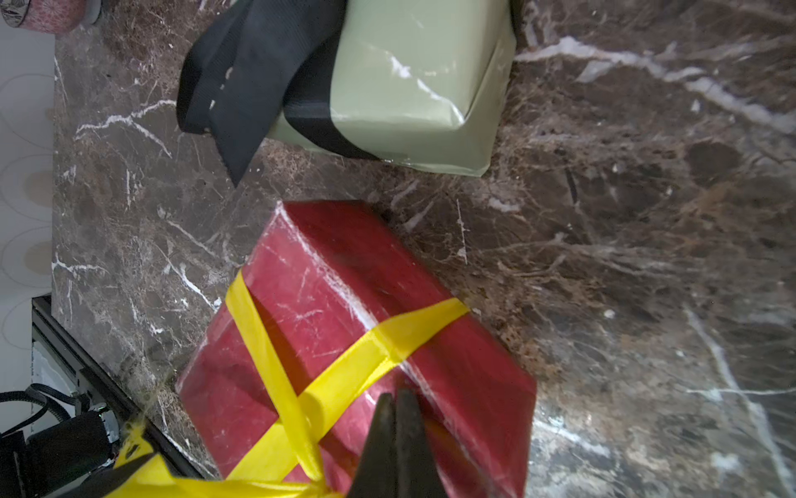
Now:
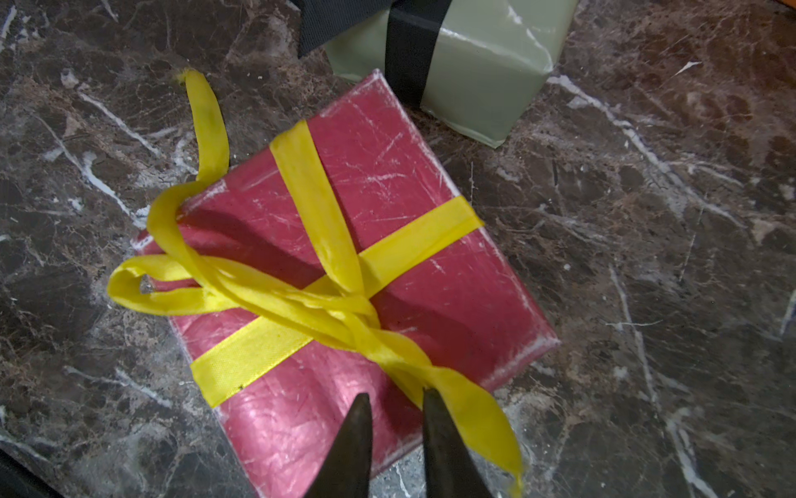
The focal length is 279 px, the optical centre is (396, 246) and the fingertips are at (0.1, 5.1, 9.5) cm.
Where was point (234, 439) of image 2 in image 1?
out of view
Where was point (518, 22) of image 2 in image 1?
[406, 75]
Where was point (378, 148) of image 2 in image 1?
[296, 286]
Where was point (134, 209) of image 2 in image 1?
[212, 301]
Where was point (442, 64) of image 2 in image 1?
[360, 137]
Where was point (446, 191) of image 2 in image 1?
[359, 325]
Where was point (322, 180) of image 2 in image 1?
[260, 328]
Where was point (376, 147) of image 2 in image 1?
[294, 285]
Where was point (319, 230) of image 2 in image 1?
[265, 376]
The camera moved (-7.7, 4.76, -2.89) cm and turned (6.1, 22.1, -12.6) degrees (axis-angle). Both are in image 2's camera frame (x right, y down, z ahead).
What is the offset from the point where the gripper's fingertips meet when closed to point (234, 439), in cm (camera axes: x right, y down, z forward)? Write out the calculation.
Match in image 1: out of view, so can't triangulate
Estimated depth ≈ 10.8 cm
Right of the camera ≈ -6.3 cm
Down from the camera ≈ 7.0 cm
Offset = (right, down, depth) − fingertips = (-6.3, 7.0, 10.8) − (0.1, 5.1, 9.5) = (-6.4, 1.9, 1.3) cm
Between the fingers? no
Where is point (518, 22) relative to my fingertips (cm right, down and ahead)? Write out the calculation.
Match in image 1: (406, 75)
Lens distortion: small
Without the rotation = (406, 75) rotated by (-6.1, -22.1, 12.6) degrees = (332, 103)
Disparity in x = 332 − 518 = -186 px
Pixels from centre = 332 − 396 = -64 px
Depth = (focal length × move right − pixels from centre × move ahead) / disparity = (279 × (-7.7) − (-64) × (-2.89)) / (-186) = (-2148.3 − 184.96) / (-186) = -2333.26 / (-186) = 12.5 cm
Right of the camera ≈ 5.5 cm
Down from the camera ≈ -9.4 cm
Offset = (right, down, depth) − fingertips = (5.5, -9.4, 12.5) − (0.1, 5.1, 9.5) = (5.4, -14.5, 3.0) cm
Between the fingers? no
